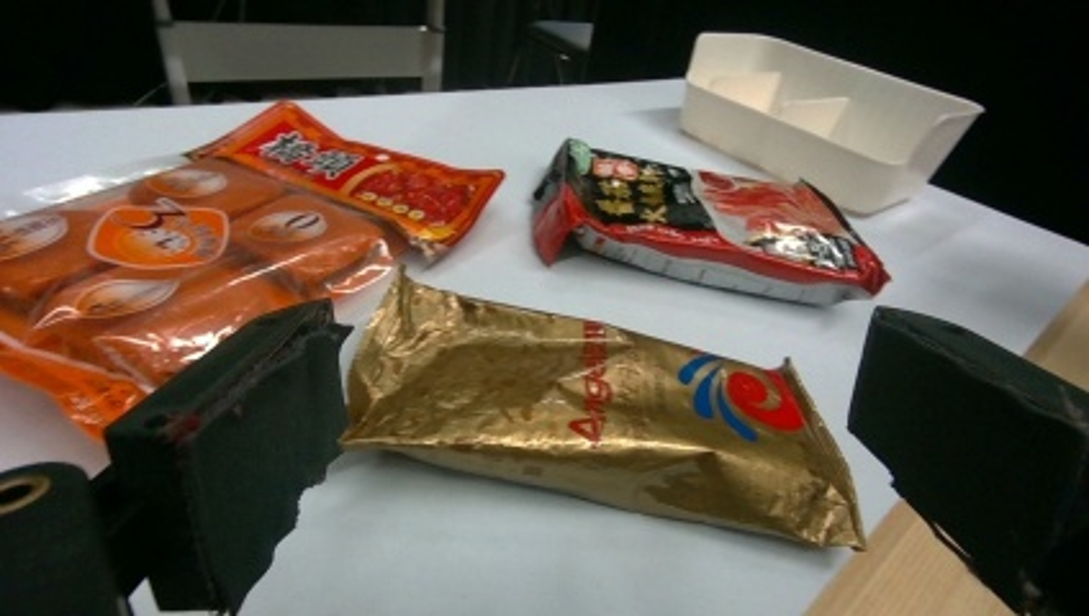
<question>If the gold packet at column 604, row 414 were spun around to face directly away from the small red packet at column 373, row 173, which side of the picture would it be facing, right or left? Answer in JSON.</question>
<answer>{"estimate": "right"}</answer>
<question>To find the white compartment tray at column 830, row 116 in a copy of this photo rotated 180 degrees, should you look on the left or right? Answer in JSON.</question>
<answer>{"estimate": "left"}</answer>
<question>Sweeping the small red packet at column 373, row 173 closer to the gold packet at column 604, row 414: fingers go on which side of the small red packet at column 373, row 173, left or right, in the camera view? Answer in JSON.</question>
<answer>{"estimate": "left"}</answer>
